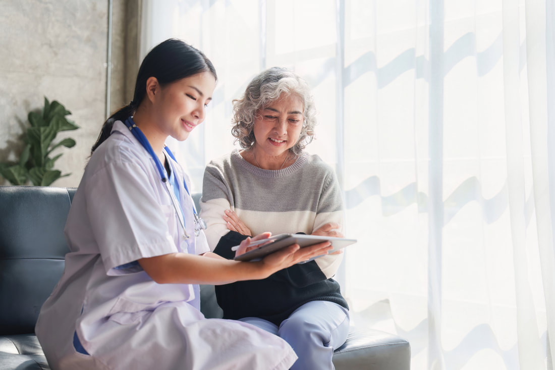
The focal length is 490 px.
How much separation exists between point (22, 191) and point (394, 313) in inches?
64.4

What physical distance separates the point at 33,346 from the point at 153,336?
759 mm

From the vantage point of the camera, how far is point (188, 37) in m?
3.38

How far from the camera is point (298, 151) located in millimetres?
1933

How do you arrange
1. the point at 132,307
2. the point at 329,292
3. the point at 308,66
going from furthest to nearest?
the point at 308,66 → the point at 329,292 → the point at 132,307

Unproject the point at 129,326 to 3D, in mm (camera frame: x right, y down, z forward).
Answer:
(-344, 329, 1139)

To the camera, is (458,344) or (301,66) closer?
(458,344)

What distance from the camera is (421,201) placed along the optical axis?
83.8 inches

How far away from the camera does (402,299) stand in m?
2.19

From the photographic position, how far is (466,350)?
78.3 inches

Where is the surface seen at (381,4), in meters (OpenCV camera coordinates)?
(0.48, -0.83, 2.26)

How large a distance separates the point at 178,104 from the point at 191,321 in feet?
1.87

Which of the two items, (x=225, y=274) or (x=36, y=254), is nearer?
(x=225, y=274)

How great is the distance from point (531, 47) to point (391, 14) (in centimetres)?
68

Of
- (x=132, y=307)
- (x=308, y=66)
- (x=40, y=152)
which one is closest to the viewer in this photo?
(x=132, y=307)

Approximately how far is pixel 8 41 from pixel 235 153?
2410mm

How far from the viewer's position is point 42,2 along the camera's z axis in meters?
3.56

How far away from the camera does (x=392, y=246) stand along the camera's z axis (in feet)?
7.27

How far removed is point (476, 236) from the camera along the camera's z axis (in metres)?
1.96

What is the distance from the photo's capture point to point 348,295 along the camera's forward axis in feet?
7.77

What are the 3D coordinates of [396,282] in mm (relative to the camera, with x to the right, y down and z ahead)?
(537, 439, 2205)

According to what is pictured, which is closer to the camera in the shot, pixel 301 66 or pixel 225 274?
pixel 225 274

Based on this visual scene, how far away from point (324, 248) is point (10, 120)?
120 inches
